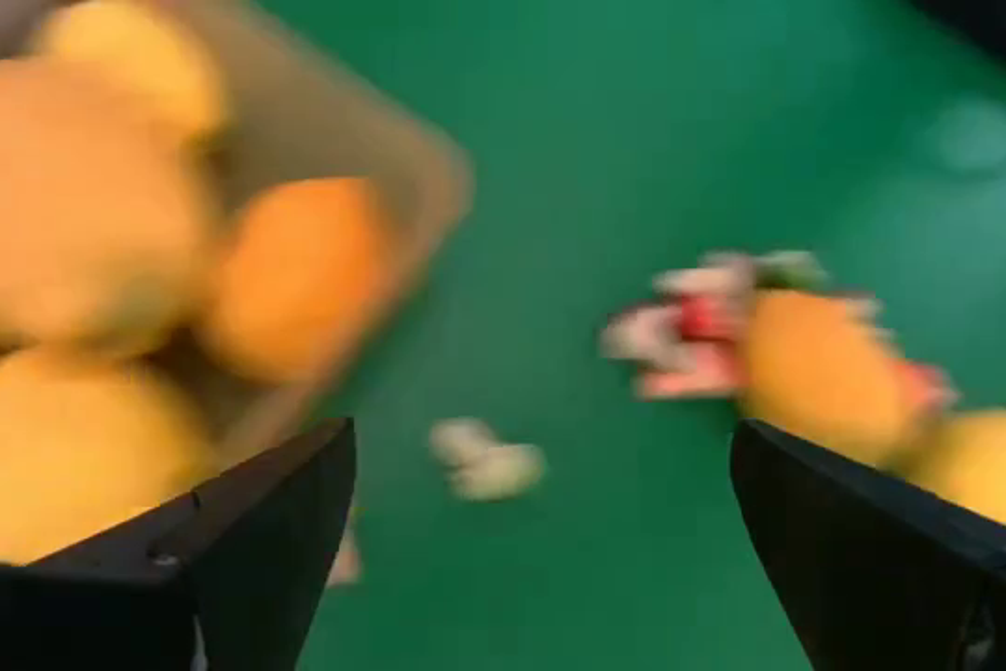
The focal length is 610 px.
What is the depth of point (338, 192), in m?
0.210
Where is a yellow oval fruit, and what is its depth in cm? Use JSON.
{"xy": [826, 392], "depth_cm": 22.5}
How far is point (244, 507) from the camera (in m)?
0.069
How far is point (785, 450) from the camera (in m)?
0.092
